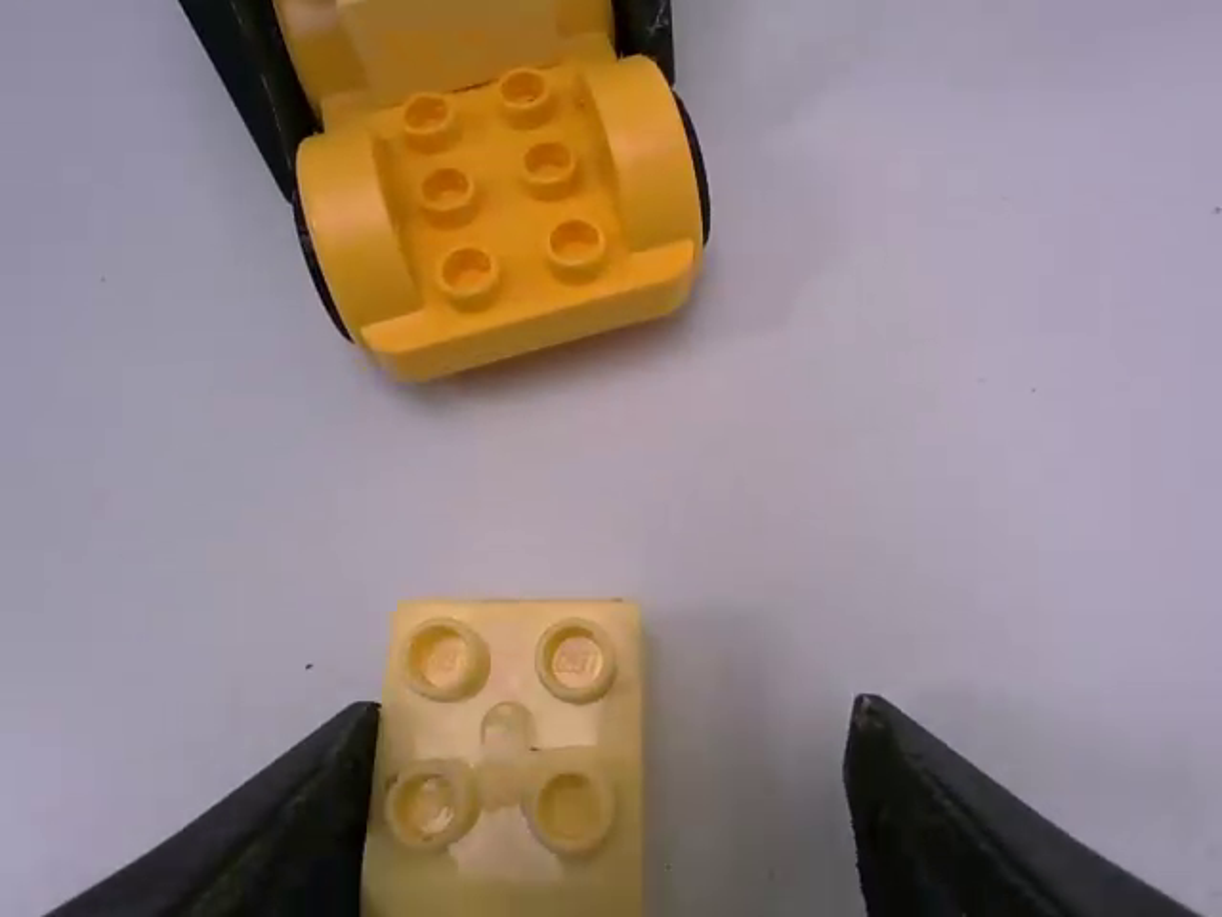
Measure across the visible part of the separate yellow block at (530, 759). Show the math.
Actual size: about 3.1 cm
Opposite edges: (377, 759), (640, 759)
Size in pixels = 640 - 377 = 263 px
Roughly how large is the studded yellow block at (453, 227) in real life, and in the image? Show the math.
Actual size: about 5.6 cm
Opposite edges: (319, 264), (693, 162)
Size in pixels = sqrt((693 - 319)^2 + (264 - 162)^2) = 388 px
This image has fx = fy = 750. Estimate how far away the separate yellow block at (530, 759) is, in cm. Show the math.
Depth = focal length * actual size / size in pixels = 750 * 3.1 / 263 = 8.8 cm
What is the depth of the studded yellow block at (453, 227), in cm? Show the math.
Depth = focal length * actual size / size in pixels = 750 * 5.6 / 388 = 10.8 cm
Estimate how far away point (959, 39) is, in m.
0.15
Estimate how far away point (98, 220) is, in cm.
14.7
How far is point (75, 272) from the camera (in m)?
0.14
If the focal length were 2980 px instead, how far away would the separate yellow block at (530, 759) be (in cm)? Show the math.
Depth = focal length * actual size / size in pixels = 2980 * 3.1 / 263 = 35.1 cm
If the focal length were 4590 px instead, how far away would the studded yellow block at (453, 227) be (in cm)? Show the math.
Depth = focal length * actual size / size in pixels = 4590 * 5.6 / 388 = 66.2 cm
